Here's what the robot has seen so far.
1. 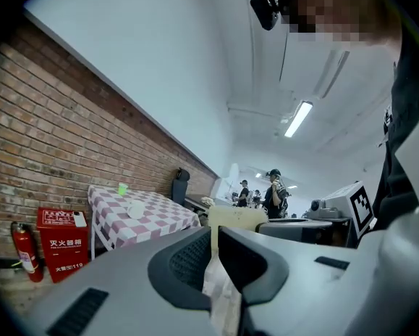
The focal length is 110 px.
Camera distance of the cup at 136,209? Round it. It's 2 ft away.
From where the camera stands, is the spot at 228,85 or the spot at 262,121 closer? That would be the spot at 228,85.
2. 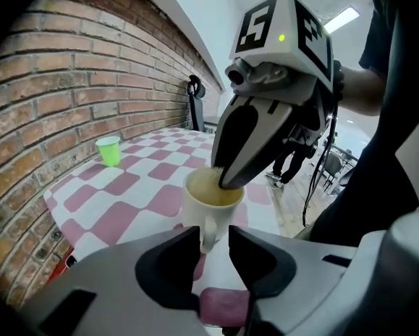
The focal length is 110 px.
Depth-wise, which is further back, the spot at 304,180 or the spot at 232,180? The spot at 304,180, by depth.
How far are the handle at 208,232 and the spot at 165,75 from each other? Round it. That's roughly 3 ft.
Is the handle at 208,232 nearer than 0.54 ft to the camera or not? yes
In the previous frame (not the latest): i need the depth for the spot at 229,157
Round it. Estimated at 12 ft.
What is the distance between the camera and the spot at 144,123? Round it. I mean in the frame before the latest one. Maybe 3 ft.
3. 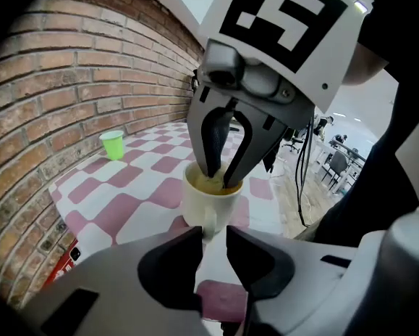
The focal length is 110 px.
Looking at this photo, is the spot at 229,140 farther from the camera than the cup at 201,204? yes
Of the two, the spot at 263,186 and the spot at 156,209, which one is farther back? the spot at 263,186
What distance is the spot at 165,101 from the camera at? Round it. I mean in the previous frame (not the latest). 2 ft from the camera.
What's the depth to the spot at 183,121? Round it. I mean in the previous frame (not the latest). About 3 ft.
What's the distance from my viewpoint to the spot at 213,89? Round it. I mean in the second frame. It's about 6 ft away.
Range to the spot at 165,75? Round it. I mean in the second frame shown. 2 ft from the camera.
